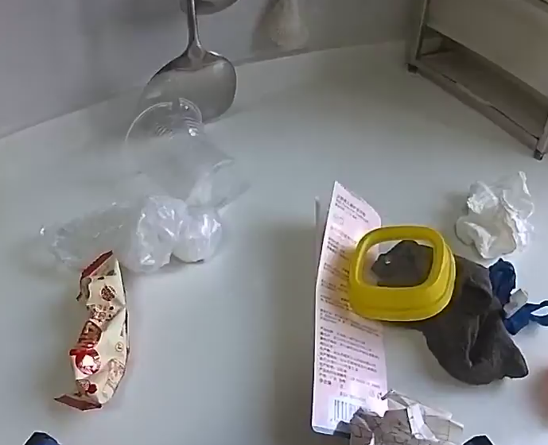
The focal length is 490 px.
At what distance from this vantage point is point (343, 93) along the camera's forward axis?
561 millimetres

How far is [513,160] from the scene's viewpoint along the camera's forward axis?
48.7 cm

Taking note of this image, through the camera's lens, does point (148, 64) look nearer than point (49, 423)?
No

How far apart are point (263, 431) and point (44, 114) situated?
363 millimetres

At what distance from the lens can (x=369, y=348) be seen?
30.3 centimetres

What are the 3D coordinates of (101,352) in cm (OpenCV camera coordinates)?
(-10.4, 7.6, 27.2)

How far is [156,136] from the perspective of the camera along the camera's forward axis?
15.76 inches

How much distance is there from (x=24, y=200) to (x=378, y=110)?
15.10 inches

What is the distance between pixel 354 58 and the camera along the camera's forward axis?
22.90 inches

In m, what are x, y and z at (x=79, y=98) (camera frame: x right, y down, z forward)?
(-0.190, -0.129, 0.448)

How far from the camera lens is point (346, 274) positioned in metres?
0.334

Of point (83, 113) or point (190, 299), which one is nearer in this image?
point (190, 299)

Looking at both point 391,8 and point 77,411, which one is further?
point 391,8

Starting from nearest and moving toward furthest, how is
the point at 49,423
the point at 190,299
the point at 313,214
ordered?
the point at 49,423 < the point at 190,299 < the point at 313,214

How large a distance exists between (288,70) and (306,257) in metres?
0.272

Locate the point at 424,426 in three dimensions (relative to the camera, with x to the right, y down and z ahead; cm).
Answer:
(7.8, 10.2, 22.6)

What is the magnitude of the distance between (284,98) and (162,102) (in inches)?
6.99

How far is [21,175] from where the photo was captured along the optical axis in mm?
438

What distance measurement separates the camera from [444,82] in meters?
0.575

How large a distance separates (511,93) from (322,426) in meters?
0.501

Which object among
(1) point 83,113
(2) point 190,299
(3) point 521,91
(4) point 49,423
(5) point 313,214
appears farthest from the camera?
(3) point 521,91

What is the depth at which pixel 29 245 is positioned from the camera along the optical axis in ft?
1.211

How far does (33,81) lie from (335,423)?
396 mm
